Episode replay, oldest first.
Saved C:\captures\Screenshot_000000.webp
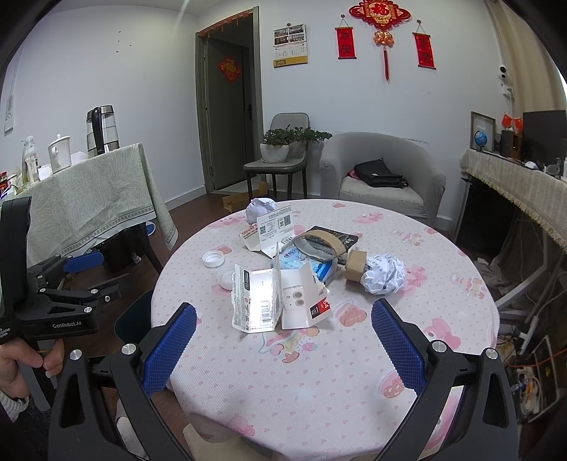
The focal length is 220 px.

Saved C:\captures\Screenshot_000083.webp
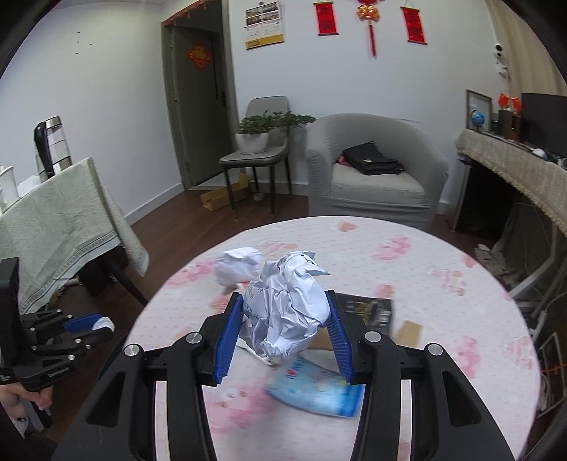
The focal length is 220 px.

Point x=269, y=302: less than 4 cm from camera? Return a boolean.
False
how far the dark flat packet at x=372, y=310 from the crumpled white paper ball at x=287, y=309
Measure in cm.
The crumpled white paper ball at x=287, y=309 lies at a distance from the dark flat packet at x=372, y=310 of about 12 cm.
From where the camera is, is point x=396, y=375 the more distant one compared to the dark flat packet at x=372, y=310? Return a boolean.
False
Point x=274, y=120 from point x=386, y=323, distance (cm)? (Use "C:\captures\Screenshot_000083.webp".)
Between point x=274, y=120 and point x=386, y=323, the distance is 140 cm.
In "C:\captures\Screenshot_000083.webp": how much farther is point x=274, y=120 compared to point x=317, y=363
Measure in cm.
The distance from the camera to point x=274, y=120 exceeds that to point x=317, y=363 by 113 cm.
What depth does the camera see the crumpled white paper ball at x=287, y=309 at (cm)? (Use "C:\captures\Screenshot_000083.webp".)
The distance from the camera to the crumpled white paper ball at x=287, y=309 comes out to 10 cm.
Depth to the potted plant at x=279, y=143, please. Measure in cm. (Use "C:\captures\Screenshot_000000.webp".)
The potted plant at x=279, y=143 appears at a camera distance of 139 cm.
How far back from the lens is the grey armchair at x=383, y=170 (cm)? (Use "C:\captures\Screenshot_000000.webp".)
The z-distance from the camera to the grey armchair at x=383, y=170 is 129 cm.
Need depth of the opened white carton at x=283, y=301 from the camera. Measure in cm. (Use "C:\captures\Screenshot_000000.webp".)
The camera sees the opened white carton at x=283, y=301 at a depth of 22 cm.
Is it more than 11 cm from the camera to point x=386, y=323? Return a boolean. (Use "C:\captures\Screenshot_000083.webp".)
True
